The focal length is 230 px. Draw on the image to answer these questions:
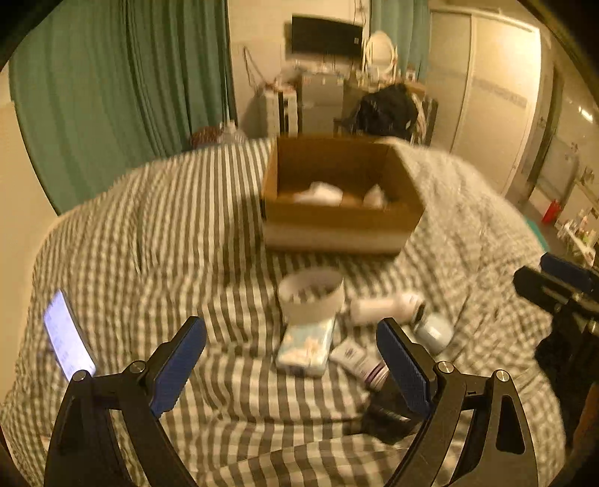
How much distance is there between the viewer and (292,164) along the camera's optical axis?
0.408 metres

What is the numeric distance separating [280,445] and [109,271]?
0.333 meters

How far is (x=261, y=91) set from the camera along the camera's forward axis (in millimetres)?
1648

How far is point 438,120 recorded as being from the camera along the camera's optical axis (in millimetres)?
1950

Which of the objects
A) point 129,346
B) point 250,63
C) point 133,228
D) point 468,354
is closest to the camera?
point 468,354

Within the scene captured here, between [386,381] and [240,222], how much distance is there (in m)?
0.327

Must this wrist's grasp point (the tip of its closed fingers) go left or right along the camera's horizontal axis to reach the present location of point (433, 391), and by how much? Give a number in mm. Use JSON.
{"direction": "right", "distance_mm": 48}

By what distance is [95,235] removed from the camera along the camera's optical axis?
0.278 metres

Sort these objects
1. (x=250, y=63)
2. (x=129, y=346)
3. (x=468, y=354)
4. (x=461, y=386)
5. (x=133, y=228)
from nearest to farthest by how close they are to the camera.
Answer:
(x=461, y=386) < (x=468, y=354) < (x=129, y=346) < (x=133, y=228) < (x=250, y=63)

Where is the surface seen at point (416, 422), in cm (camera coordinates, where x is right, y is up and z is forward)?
(10.7, -14.0, 13.7)

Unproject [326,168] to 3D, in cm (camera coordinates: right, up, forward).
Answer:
(6.7, 16.7, 41.2)

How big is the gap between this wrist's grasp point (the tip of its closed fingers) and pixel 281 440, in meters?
0.128

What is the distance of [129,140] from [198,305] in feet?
5.946

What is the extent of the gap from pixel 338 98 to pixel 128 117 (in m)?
1.810

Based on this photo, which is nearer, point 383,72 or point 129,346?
point 129,346

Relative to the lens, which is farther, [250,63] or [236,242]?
[250,63]

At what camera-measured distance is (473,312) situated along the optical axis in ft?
0.782

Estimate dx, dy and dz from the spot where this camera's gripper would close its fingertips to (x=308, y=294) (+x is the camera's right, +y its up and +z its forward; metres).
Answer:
(0.024, -0.015, 0.175)

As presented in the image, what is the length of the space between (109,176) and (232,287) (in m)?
1.341

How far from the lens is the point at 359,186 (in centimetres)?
43.4

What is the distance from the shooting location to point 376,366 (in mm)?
211

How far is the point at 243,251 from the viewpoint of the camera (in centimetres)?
35.7

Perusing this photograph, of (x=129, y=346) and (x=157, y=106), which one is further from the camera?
(x=157, y=106)

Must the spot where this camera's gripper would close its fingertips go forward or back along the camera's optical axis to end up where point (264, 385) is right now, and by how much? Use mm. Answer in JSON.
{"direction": "forward", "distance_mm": 73}

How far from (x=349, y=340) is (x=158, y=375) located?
22.0 cm

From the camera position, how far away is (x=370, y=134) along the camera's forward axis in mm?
1280

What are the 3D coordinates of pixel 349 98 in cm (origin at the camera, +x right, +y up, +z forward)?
(57.1, 153.2, 179.4)
